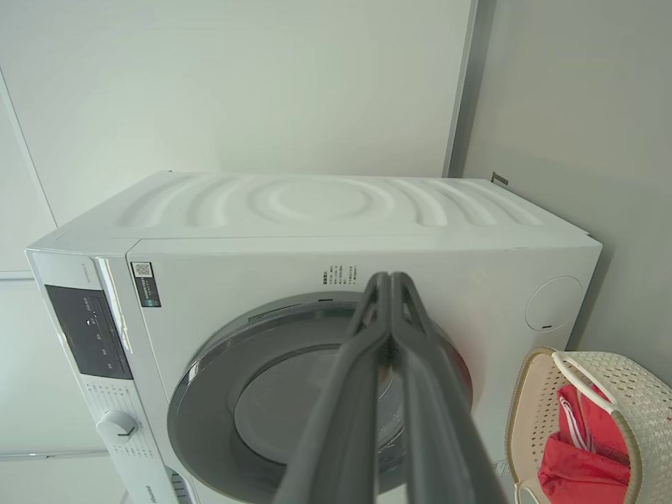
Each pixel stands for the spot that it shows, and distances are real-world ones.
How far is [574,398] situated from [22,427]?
4.591 feet

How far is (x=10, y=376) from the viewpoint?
1.02m

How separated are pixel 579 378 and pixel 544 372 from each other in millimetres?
102

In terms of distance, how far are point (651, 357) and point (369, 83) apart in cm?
72.2

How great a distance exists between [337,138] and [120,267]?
1.959 feet

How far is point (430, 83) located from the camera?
78.4 cm

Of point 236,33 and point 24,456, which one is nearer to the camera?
point 236,33

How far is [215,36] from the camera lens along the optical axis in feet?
2.38

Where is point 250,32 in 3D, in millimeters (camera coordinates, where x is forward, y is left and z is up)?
(724, 175, 454)

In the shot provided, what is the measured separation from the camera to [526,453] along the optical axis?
52.0 cm

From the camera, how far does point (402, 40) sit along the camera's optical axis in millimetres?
749

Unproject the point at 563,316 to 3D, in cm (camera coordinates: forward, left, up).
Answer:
(46.3, -32.9, -9.3)

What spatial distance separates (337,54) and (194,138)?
14.51 inches

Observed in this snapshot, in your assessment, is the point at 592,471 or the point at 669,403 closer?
the point at 669,403

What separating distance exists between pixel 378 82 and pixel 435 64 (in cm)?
14.3

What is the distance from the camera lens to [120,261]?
0.35m

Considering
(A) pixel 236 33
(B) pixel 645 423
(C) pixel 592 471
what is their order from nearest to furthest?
1. (B) pixel 645 423
2. (C) pixel 592 471
3. (A) pixel 236 33

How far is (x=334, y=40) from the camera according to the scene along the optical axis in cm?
73.9

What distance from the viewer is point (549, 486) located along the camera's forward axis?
0.44 metres

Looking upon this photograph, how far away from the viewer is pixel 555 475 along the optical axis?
436 mm

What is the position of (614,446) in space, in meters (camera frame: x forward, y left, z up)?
(0.398, -0.359, -0.253)

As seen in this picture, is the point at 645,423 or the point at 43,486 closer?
the point at 645,423

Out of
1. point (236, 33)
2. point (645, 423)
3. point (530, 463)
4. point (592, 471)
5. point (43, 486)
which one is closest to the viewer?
point (645, 423)
